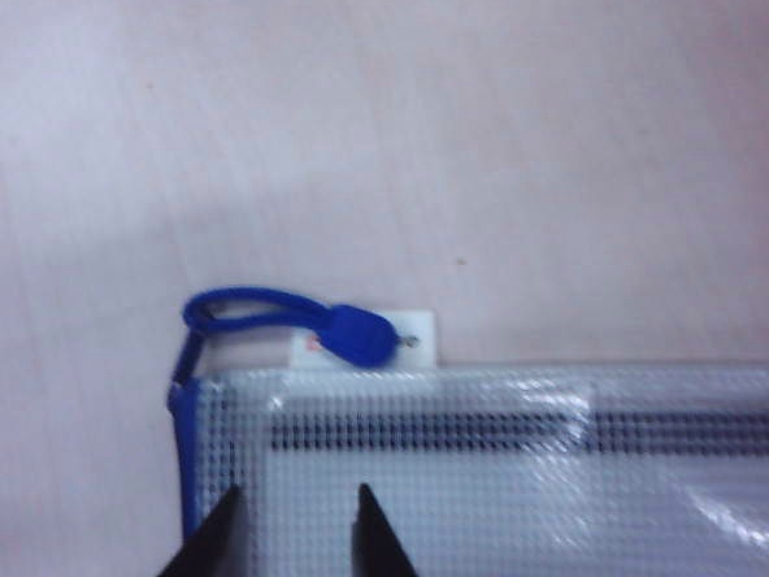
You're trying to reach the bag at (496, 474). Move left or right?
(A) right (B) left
(A)
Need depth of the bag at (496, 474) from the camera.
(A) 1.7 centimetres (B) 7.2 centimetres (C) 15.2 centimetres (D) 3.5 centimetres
(C)
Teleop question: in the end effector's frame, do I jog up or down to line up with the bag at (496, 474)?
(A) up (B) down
(B)
